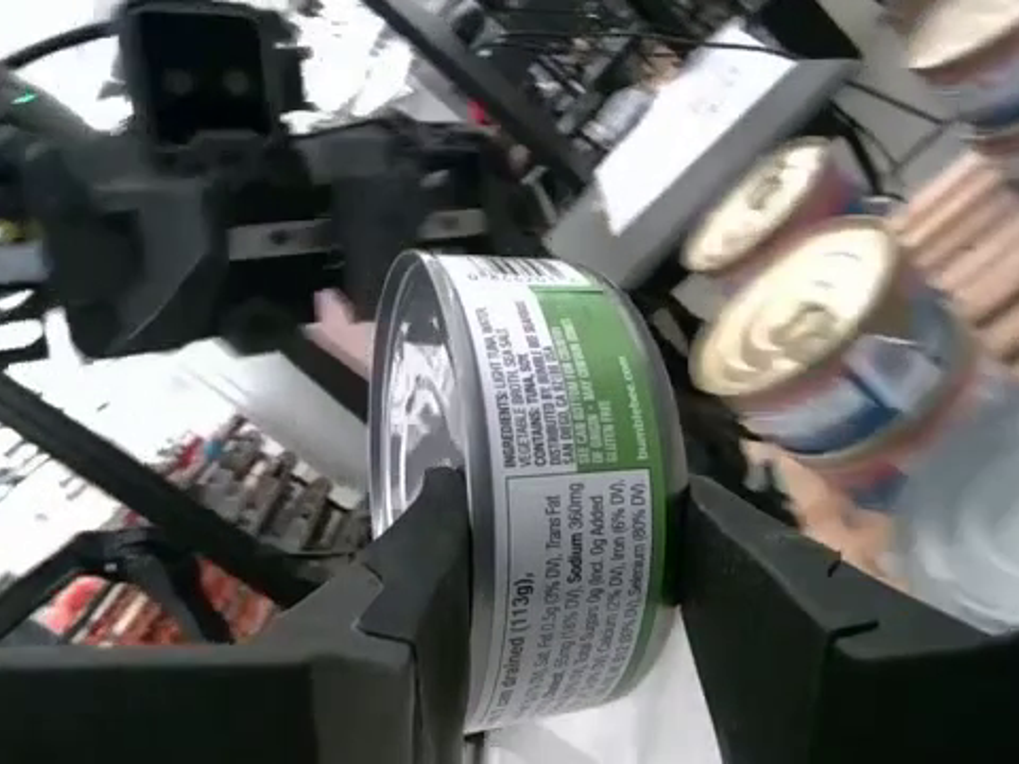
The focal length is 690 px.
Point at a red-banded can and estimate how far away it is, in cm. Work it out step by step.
Pixel: (833, 346)
Edges: (747, 426), (917, 276)
Apparent size = √((917 − 747)² + (426 − 276)²) = 227 px
True size ≈ 7.7 cm
Depth = focal length × true size / apparent size = 690 × 7.7 / 227 = 23.4 cm
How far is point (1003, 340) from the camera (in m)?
0.279
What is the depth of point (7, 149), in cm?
17.6
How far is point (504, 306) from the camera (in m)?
0.103
